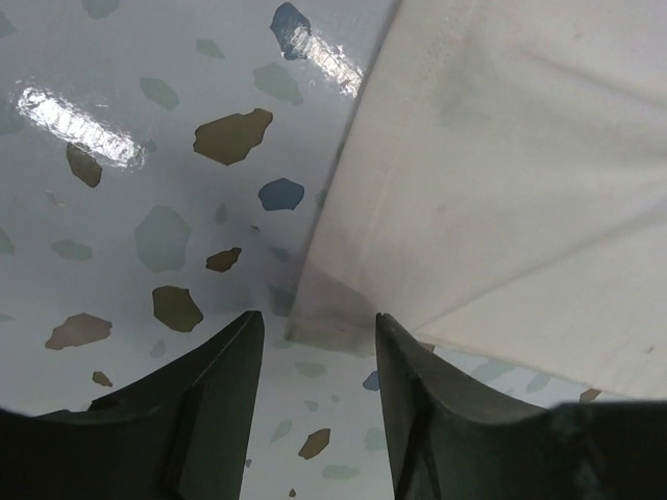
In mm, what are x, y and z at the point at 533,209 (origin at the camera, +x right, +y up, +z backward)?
(82, 19, -172)

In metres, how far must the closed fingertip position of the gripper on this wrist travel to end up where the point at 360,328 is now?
0.032

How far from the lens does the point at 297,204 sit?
14.5cm

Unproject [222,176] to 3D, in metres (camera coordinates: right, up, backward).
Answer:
(-0.039, 0.026, -0.135)

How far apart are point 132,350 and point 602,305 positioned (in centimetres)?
22.2

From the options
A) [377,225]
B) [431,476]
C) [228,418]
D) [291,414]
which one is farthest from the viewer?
[291,414]

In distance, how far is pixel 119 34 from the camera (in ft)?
0.369

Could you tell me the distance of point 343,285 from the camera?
164 millimetres

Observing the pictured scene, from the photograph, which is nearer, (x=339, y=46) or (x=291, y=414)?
(x=339, y=46)

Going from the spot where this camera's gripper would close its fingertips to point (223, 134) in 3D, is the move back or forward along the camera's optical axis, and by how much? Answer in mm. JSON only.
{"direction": "back", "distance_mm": 18}

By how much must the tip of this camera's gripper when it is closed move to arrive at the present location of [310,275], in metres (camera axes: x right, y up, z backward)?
(-0.004, 0.016, -0.010)

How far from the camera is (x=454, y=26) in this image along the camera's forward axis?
0.441ft

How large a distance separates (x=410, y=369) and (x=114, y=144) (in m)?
0.108

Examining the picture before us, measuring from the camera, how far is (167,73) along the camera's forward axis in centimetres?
11.9

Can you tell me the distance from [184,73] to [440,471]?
12.2 cm

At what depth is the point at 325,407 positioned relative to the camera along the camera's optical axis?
0.187 m

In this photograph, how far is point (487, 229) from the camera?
0.170 m

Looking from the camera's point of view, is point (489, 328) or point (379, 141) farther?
point (489, 328)

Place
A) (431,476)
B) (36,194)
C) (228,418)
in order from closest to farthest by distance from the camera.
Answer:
(431,476) < (228,418) < (36,194)

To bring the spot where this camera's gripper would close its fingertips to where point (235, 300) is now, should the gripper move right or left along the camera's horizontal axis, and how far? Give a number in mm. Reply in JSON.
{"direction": "left", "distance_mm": 32}

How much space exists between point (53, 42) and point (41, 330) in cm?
9.3

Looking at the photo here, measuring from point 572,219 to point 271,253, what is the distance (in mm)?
134

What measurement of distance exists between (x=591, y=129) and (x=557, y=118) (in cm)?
1.9

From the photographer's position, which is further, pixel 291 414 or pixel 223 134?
pixel 291 414

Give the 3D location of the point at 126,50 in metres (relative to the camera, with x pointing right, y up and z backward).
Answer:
(-0.061, 0.058, -0.114)

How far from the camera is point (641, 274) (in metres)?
0.206

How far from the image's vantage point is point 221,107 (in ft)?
0.415
